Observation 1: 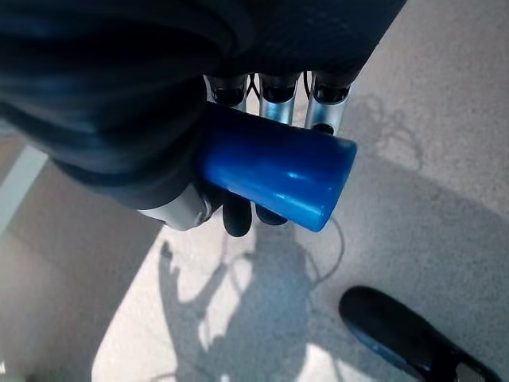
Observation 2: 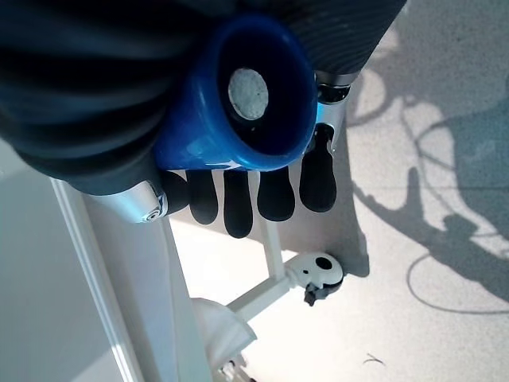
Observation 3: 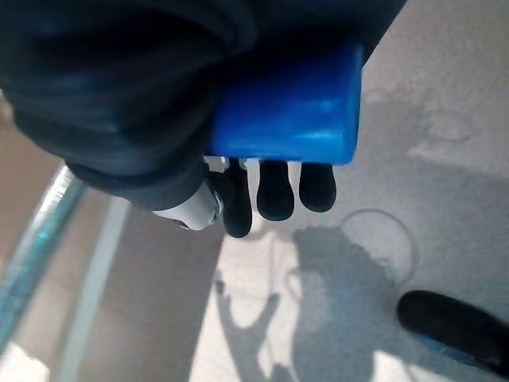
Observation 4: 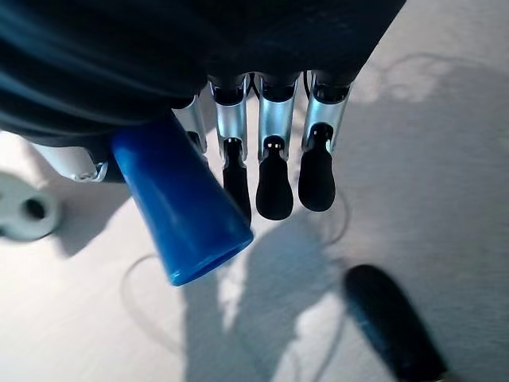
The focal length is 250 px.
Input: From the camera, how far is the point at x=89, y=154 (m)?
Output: 0.097 m
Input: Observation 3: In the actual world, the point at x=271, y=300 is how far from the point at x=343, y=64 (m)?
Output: 0.402 m
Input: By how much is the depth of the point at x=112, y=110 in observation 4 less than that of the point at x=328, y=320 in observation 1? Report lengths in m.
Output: 0.287 m
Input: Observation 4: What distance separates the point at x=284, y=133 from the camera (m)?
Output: 0.138 m
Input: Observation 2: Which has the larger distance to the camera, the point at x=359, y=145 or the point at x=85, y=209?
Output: the point at x=359, y=145
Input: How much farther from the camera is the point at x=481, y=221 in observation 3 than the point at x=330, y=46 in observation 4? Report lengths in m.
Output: 0.292 m
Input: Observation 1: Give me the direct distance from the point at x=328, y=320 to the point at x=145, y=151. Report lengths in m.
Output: 0.363 m
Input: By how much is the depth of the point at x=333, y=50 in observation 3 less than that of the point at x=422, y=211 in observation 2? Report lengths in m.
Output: 0.380 m
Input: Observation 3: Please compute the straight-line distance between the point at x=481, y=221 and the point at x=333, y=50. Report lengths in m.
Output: 0.432 m
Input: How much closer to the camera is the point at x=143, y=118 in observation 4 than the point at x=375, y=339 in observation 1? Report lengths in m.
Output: 0.261 m
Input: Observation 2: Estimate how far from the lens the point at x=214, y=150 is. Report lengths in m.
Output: 0.061 m
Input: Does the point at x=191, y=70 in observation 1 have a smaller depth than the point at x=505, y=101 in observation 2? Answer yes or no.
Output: yes
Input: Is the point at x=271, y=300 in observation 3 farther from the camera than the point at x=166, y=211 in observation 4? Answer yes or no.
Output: yes
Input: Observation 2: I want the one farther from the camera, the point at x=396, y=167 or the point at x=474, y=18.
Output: the point at x=396, y=167
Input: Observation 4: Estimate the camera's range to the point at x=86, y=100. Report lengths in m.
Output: 0.065 m
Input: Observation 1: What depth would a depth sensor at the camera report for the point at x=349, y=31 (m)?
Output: 0.064 m
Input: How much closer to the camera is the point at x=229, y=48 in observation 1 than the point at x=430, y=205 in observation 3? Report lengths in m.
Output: 0.315 m
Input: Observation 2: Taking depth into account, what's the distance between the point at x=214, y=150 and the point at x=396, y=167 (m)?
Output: 0.491 m
